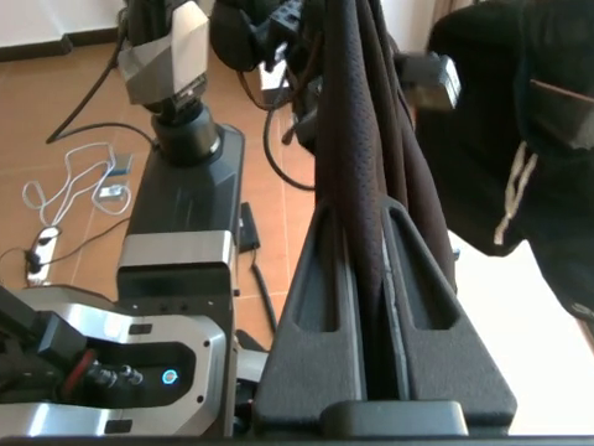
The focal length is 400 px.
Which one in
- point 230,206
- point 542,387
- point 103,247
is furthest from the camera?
point 103,247

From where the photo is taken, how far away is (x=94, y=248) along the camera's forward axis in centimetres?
165.2

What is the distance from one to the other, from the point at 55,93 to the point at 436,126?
2489mm

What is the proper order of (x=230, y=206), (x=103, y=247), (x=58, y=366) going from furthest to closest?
(x=103, y=247) > (x=230, y=206) > (x=58, y=366)

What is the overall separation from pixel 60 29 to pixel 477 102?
2.92m

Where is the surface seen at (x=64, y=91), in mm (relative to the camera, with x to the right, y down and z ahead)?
(-1340, -764, 2399)

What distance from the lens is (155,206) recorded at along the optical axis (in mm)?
581

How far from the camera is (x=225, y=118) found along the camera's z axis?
202.3 centimetres

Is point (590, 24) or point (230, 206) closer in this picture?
point (590, 24)

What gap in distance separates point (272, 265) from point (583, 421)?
3.506 feet

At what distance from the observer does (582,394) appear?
3.561 ft

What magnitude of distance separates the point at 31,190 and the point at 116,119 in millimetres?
534

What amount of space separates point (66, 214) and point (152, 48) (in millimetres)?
1572

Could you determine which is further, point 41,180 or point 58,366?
point 41,180

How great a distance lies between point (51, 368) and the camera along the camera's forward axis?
0.37 m

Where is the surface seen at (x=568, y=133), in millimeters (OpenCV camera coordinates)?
(329, -109, 457)

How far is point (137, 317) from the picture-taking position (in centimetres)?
49.4

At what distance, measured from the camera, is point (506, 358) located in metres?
1.18

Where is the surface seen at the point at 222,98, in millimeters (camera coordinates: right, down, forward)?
(-391, -655, 2134)

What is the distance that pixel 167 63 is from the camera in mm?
472

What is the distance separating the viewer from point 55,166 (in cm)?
199.1

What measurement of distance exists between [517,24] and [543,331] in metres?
1.11

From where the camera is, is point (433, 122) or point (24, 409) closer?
point (24, 409)
